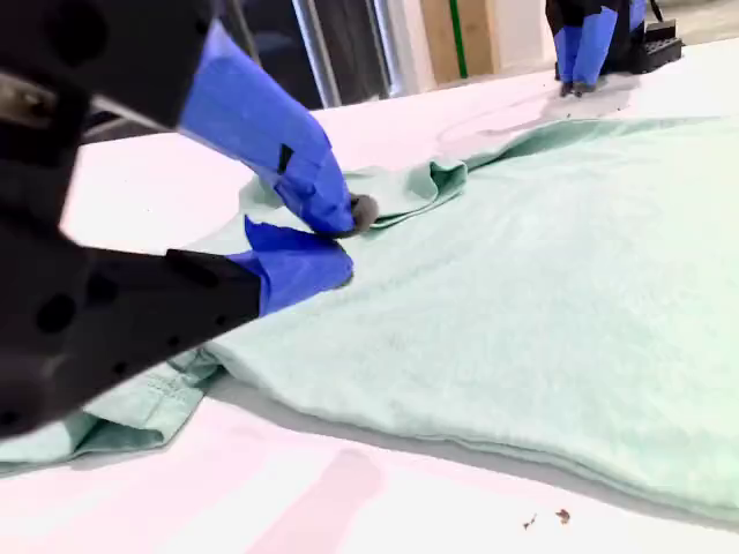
Operator: What's farther from the viewpoint: the surface at x=577, y=137 or the surface at x=299, y=349? Answer in JSON.
Robot: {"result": "surface at x=577, y=137"}
Operator: Distance from camera: which is greater, the surface at x=664, y=215 or the surface at x=527, y=352? Answer in JSON.
Robot: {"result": "surface at x=664, y=215"}
Operator: How far back from the lens is the surface at x=440, y=489? (in cm) Answer in JSON.
Robot: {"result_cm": 10.7}
Operator: Say the depth of the surface at x=566, y=293. (in cm) Answer in JSON.
Robot: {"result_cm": 15.8}
